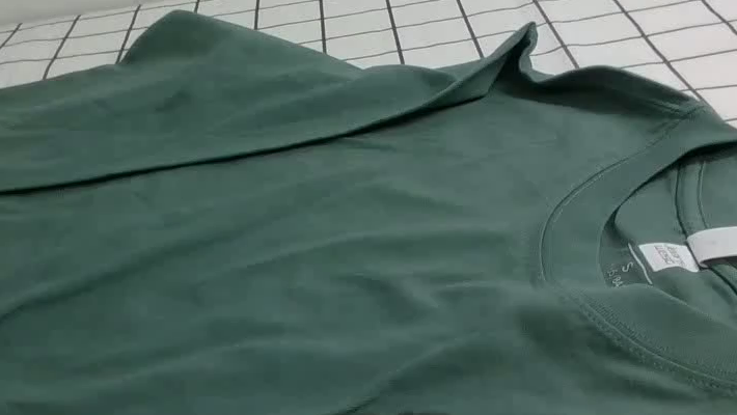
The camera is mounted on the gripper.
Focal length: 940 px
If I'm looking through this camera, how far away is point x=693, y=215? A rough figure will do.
about 40 centimeters

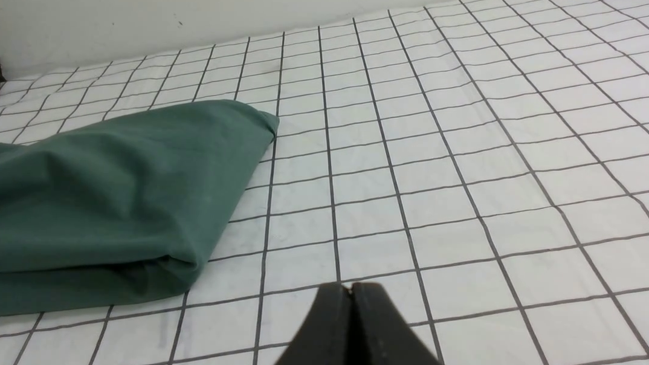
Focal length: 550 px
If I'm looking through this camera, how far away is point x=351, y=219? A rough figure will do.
about 38 centimeters

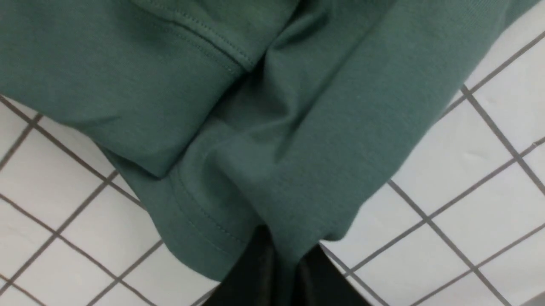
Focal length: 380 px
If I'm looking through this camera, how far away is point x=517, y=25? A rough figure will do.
about 15 centimeters

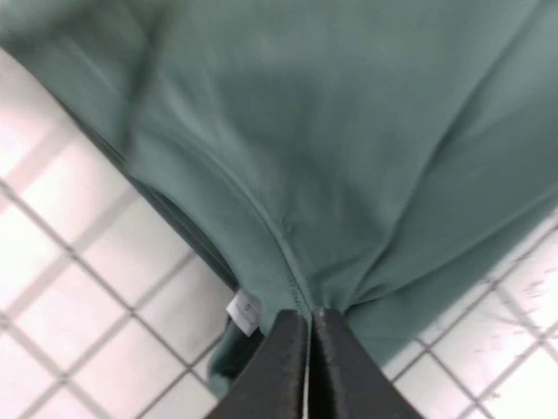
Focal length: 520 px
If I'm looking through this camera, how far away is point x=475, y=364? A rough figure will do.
about 28 centimeters

